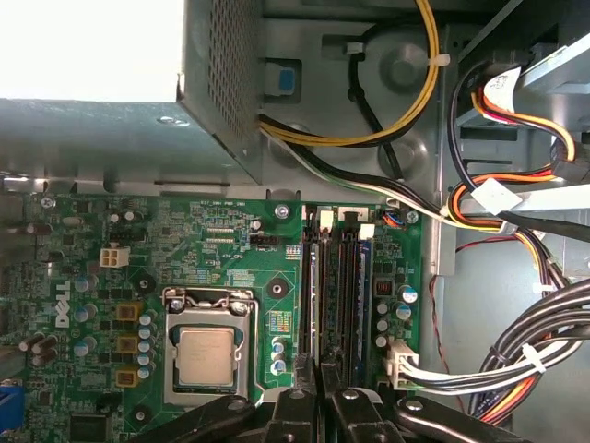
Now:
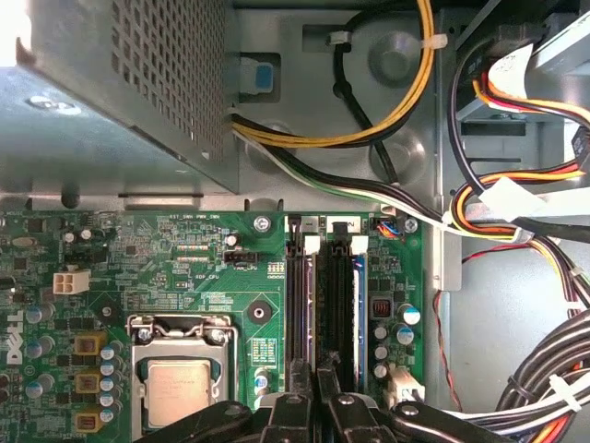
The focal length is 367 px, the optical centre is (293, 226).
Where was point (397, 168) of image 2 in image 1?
[402, 165]
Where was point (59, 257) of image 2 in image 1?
[103, 235]
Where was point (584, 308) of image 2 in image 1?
[556, 290]
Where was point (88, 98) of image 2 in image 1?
[198, 117]
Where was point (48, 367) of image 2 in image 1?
[91, 331]
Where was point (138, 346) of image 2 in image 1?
[171, 314]
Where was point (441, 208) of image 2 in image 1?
[439, 202]
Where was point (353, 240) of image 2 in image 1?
[361, 228]
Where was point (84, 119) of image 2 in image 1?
[186, 129]
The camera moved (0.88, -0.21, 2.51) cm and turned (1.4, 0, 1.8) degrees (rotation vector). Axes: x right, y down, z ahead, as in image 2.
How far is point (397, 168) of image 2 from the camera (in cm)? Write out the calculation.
Match in image 1: (402, 165)
Lens distortion: small
Without the rotation = (402, 165) rotated by (-1.4, 0, -1.8) degrees = (400, 171)
Disparity in x = 400 - 397 = 3 px, too small to triangulate
Depth ≈ 19.0 cm
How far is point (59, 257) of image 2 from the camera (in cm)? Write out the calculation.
Match in image 1: (103, 235)
Lens distortion: small
Without the rotation = (103, 235) rotated by (-1.4, 0, -1.8) degrees = (103, 250)
Disparity in x = 103 - 59 = 44 px
Pixels from centre = 103 - 293 = -190 px
Depth = (focal length * move right - pixels from centre * move ahead) / disparity = (367 * 0.88 - (-190) * 2.51) / 44 = (322.96 - (-476.9)) / 44 = 799.86 / 44 = 18.2 cm
